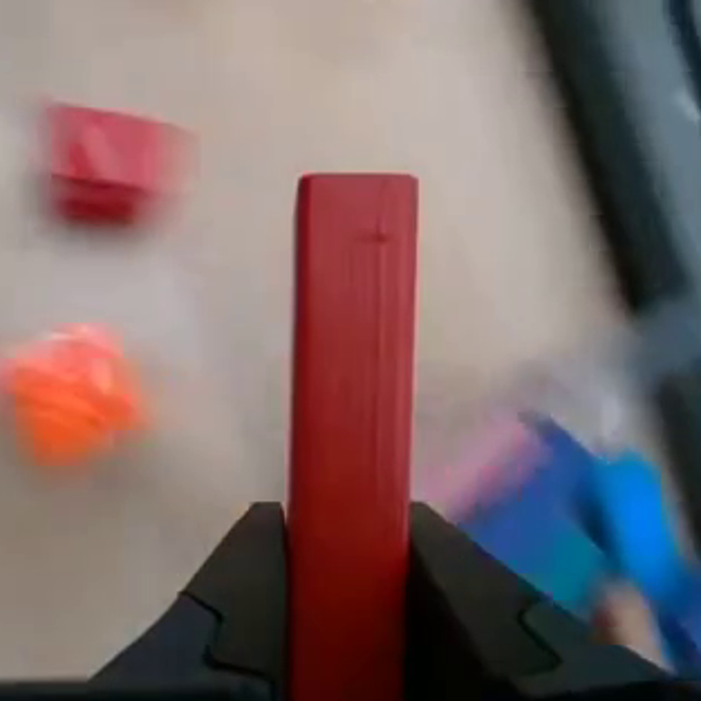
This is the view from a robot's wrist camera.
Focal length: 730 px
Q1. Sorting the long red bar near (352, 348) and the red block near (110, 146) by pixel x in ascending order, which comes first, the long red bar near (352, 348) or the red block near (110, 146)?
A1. The red block

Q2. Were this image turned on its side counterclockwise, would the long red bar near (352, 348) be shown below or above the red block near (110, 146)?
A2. Above

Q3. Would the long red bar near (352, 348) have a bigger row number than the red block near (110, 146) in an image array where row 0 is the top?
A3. Yes

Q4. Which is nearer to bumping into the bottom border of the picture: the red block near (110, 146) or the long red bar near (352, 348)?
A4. The long red bar

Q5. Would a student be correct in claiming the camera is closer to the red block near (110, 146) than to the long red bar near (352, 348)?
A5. No

